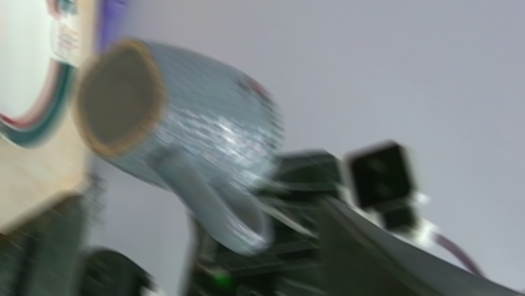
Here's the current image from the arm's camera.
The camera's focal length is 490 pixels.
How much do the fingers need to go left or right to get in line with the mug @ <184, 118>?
Left by 5 mm

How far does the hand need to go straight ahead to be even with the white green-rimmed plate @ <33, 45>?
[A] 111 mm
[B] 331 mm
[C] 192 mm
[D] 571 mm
B

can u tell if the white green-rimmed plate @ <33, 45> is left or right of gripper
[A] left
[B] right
A

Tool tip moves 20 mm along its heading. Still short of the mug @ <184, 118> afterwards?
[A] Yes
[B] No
A

